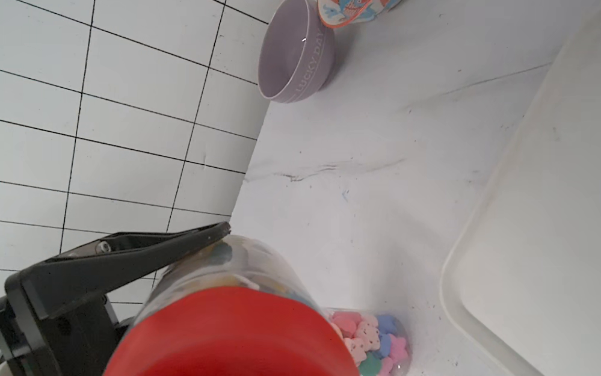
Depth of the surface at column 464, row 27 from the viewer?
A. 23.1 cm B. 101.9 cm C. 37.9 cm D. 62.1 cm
C.
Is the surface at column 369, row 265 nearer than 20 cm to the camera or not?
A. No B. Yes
A.
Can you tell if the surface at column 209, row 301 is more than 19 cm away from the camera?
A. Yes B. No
B.
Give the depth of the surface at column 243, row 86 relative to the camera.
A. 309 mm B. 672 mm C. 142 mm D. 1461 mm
B.
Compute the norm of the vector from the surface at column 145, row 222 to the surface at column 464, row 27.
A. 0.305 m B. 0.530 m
B.
